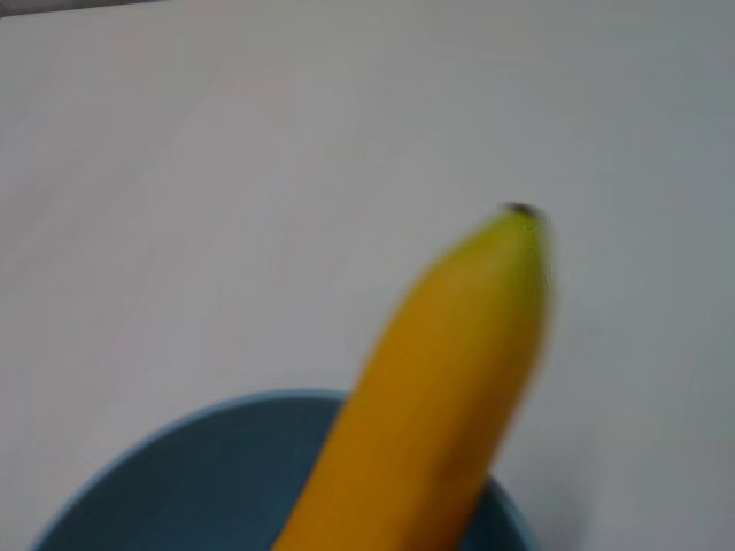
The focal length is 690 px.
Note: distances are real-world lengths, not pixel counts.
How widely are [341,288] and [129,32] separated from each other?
0.409 metres

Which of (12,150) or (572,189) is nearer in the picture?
(572,189)

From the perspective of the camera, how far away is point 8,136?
1.784 ft

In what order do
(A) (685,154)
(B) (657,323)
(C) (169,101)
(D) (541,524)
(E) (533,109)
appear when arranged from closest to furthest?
(D) (541,524) < (B) (657,323) < (A) (685,154) < (E) (533,109) < (C) (169,101)

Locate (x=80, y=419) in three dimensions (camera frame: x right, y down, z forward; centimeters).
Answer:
(-13.6, 6.6, 32.4)

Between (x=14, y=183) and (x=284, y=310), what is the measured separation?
0.274m

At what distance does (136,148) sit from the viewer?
476mm

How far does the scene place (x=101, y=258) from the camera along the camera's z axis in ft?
1.322

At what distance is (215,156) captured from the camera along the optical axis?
1.450ft

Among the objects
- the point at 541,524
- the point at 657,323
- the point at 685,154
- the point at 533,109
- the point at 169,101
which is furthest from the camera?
the point at 169,101

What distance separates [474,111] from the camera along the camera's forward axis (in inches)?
15.63

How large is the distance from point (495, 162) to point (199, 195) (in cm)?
17.8

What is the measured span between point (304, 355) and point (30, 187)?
0.281 metres

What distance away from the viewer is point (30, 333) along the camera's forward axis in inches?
14.80

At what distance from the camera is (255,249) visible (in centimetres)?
37.1

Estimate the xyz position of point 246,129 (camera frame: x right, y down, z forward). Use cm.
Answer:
(-8.4, -9.6, 45.4)

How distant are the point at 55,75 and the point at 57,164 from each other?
0.491 ft

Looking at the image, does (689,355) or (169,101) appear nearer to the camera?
(689,355)

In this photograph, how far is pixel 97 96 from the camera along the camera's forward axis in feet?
1.789

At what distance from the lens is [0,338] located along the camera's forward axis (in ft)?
1.248

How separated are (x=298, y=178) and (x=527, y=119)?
0.133 m

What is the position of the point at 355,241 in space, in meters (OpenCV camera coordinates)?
(-0.010, -0.018, 0.353)

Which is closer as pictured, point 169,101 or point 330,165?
point 330,165
